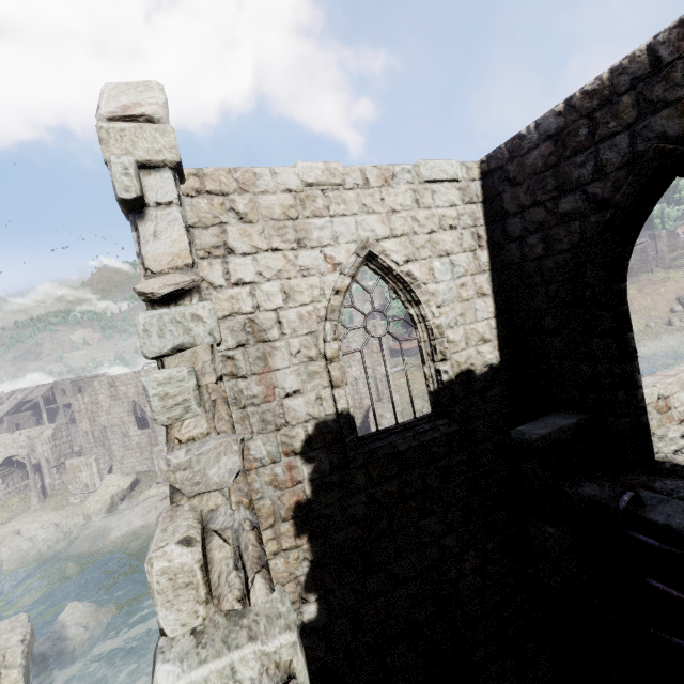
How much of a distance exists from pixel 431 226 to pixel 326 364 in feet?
9.89

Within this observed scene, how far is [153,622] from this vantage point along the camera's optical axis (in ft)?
53.6

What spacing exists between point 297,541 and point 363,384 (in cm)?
2510

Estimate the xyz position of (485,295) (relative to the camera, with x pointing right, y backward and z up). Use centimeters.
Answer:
(261, -621, 84)

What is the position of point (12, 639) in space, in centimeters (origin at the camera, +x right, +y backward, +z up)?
(-1210, -1255, -1093)

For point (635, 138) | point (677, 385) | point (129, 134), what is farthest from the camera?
point (677, 385)

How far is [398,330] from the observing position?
236ft

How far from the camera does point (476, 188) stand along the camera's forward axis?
6.23 m

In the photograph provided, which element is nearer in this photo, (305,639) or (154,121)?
(154,121)

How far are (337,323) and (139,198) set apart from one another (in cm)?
302

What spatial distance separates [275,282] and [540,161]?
174 inches

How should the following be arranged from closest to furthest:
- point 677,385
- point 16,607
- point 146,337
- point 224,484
point 224,484
point 146,337
point 677,385
point 16,607

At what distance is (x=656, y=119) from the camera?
3906 mm

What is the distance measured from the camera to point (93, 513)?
89.5 ft

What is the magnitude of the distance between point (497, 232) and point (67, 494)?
4161cm

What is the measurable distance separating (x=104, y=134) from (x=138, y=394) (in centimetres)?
3512

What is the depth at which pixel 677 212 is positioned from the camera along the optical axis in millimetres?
68312

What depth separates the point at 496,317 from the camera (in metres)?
6.28

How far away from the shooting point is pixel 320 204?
16.9ft

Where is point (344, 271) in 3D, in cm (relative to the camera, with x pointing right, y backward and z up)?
(4, -516, 106)

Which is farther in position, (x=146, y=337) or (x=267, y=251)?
(x=267, y=251)

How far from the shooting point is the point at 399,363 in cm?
4469

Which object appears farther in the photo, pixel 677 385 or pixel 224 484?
pixel 677 385
